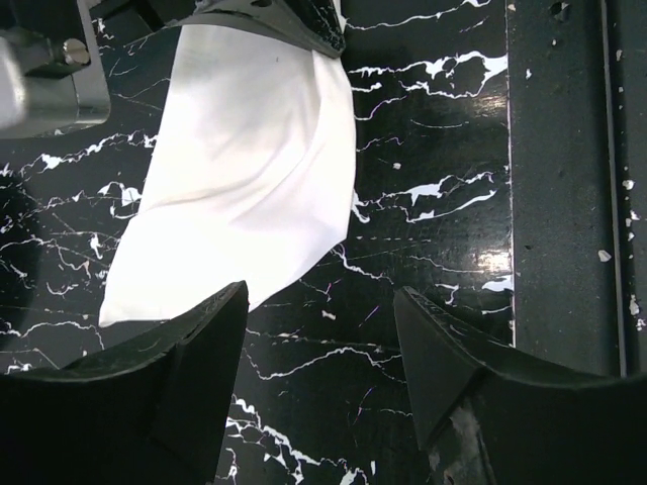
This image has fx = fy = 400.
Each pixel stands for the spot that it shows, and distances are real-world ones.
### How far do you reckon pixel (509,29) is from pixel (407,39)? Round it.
about 5 cm

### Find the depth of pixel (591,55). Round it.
about 18 cm

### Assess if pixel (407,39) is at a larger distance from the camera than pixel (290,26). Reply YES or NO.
YES

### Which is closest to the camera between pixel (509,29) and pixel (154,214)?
pixel (509,29)

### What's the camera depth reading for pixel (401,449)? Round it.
about 19 cm

